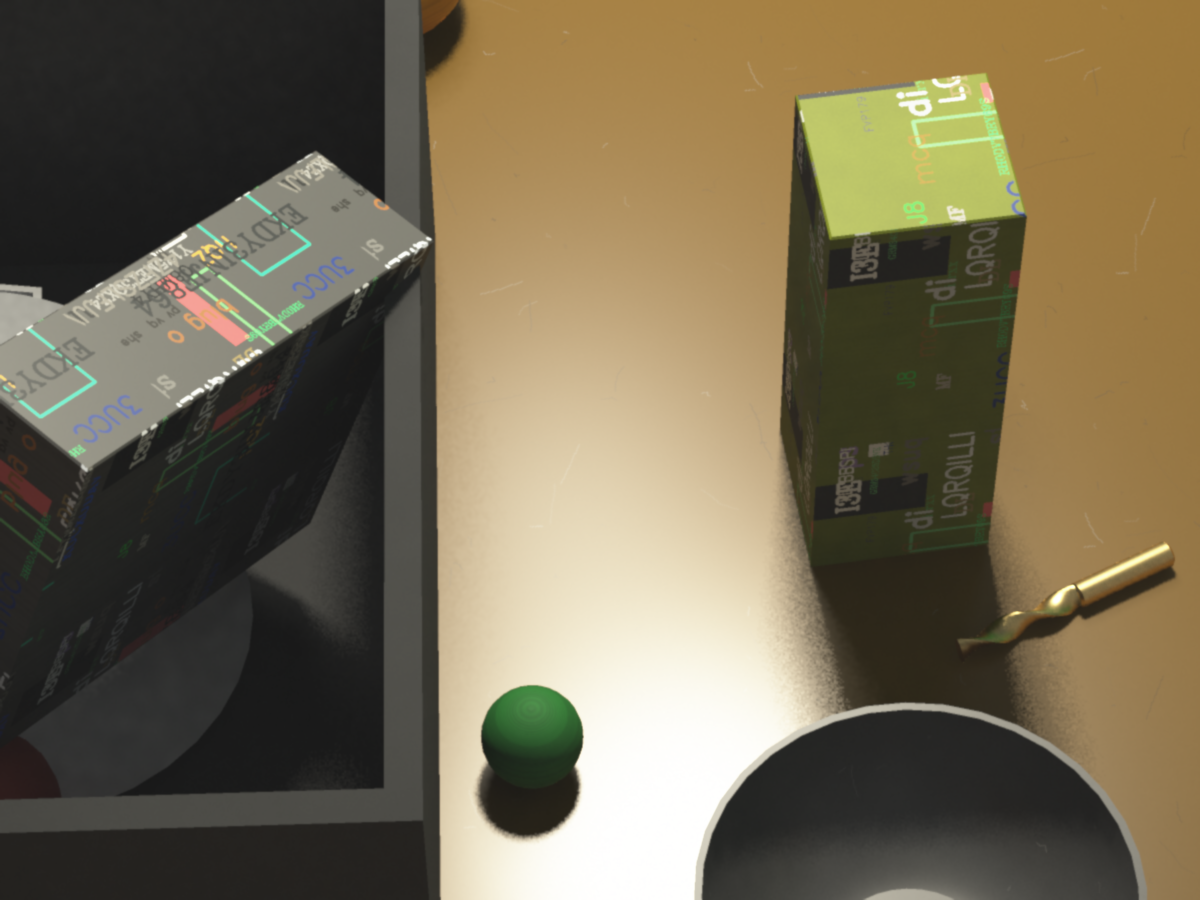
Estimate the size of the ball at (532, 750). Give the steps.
Physical size ≈ 3.9 cm
Edge pixels: (532, 685), (532, 787)
Size in the image = 787 - 685 = 102 px
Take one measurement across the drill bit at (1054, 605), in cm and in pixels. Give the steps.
Physical size ≈ 9.9 cm
Edge pixels: (957, 651), (1172, 551)
Size in the image = √((1172 - 957)² + (651 - 551)²) = 237 px
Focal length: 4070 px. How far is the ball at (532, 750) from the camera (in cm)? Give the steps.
Distance from the camera = focal length × physical size / size in the image = 4070 × 3.9 / 102 = 155.6 cm
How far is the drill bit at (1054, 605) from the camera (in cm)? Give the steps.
Distance from the camera = focal length × physical size / size in the image = 4070 × 9.9 / 237 = 170.0 cm
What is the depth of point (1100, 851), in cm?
151.7
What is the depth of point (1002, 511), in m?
1.66
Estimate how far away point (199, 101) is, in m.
1.66
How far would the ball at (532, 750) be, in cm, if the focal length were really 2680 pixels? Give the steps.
Distance from the camera = focal length × physical size / size in the image = 2680 × 3.9 / 102 = 102.5 cm
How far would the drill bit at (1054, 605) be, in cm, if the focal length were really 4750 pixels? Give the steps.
Distance from the camera = focal length × physical size / size in the image = 4750 × 9.9 / 237 = 198.4 cm
